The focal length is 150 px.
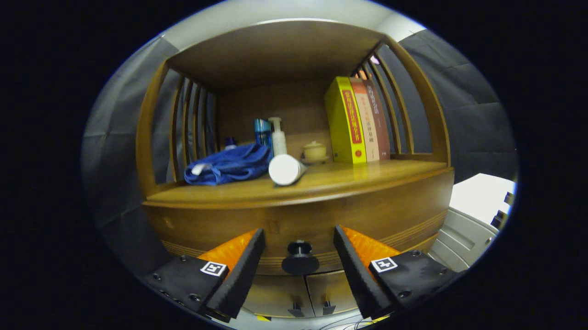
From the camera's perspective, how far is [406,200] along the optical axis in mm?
161

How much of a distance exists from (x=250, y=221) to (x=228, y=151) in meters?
0.22

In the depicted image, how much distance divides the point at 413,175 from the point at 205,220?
29.2 centimetres

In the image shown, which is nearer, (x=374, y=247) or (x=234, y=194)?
(x=374, y=247)

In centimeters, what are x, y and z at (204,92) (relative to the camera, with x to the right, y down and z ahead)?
(-33.3, -32.1, 38.7)

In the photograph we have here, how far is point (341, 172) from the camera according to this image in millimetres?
250

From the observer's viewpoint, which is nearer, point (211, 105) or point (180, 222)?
point (180, 222)

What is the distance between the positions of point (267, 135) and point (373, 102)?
344mm

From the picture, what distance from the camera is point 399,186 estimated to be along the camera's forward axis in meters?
0.16

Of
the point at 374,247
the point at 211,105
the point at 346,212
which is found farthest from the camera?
the point at 211,105

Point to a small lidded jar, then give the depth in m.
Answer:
[314,151], 0.457 m

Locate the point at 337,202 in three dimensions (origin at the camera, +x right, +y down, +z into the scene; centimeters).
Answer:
(4.5, 4.0, 16.0)

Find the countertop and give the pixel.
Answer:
(349,176)

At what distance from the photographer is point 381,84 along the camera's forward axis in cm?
30.4

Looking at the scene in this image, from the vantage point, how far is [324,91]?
507 mm

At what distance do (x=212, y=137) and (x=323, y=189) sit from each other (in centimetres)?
50.0

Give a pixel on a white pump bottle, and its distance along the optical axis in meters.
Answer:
(278, 137), 0.481 meters

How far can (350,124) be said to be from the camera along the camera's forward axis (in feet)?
1.16

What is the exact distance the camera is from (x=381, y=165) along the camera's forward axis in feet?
0.84

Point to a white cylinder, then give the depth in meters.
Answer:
(285, 169), 0.193 meters

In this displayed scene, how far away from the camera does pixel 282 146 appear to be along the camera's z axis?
0.49m

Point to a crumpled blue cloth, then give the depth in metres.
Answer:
[228,165], 0.271 metres
